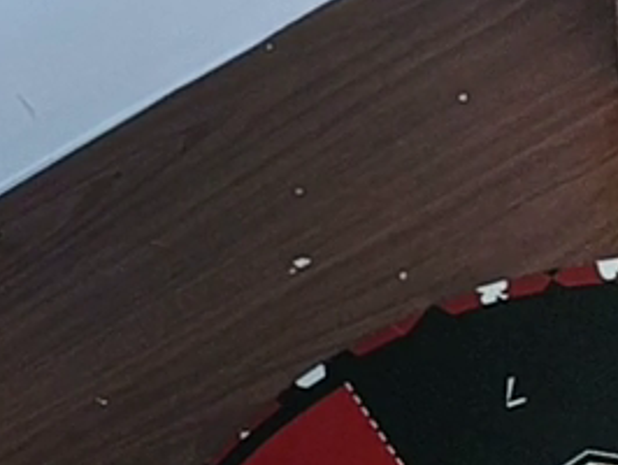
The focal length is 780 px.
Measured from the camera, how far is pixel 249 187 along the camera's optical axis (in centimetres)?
45.0

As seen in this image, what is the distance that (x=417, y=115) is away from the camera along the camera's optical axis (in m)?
0.45

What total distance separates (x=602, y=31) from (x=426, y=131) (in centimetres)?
13.3

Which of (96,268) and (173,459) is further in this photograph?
(96,268)

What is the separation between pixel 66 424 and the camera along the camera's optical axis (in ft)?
1.27

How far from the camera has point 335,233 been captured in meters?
0.42

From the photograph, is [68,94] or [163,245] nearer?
[163,245]

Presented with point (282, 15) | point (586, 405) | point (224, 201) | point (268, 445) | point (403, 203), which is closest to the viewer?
point (586, 405)

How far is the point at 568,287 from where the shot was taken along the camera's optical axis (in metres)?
0.36

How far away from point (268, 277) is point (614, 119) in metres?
0.21

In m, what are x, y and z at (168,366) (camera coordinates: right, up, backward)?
(-0.072, -0.069, -0.395)

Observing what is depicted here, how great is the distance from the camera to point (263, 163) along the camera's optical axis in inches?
18.00

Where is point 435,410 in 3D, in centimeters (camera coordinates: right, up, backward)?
(5.7, -8.0, -34.5)

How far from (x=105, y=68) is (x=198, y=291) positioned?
0.18 m

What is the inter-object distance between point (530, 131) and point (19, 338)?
313mm

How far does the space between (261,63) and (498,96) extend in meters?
0.16

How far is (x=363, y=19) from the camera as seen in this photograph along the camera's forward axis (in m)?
0.51

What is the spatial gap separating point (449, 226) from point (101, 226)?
0.21 metres

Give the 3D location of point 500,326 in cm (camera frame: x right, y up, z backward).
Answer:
(9.0, -4.5, -36.0)

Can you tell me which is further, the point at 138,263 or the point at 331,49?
the point at 331,49

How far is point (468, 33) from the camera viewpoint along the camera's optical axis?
479 mm

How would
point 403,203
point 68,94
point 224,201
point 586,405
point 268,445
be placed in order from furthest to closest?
point 68,94 → point 224,201 → point 403,203 → point 268,445 → point 586,405

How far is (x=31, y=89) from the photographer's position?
48.2 centimetres
